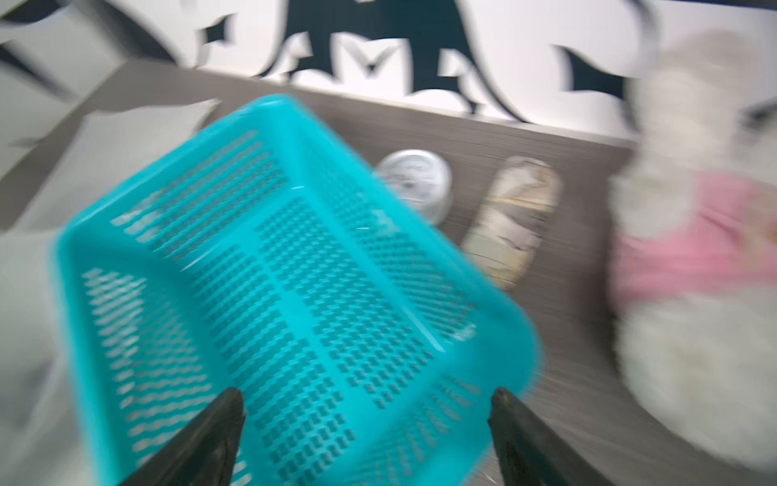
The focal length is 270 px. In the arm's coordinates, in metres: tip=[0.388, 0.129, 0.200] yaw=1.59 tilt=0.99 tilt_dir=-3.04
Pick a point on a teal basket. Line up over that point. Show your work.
Teal basket: pixel (252, 270)
Spot straight below the gripper: (400, 408)
Error right in the picture ≈ -0.174 m
Error up in the picture ≈ 0.134 m
Picture right, in the arm's axes = (cos(yaw), sin(yaw)) = (cos(1.59), sin(1.59)) = (-0.019, 1.000)
Picture up, in the arm's axes = (-sin(yaw), cos(yaw)) = (-1.000, -0.019)
Move = error right · picture right + error up · picture up = -0.174 · (-0.019, 1.000) + 0.134 · (-1.000, -0.019) = (-0.131, -0.177) m
New position = tip + move = (0.388, 0.129) + (-0.131, -0.177) = (0.257, -0.048) m
Distance to move = √((-0.131)² + (-0.177)²) = 0.220 m
Lined up before the move (within 0.02 m)? 0.220 ≥ 0.02, so no
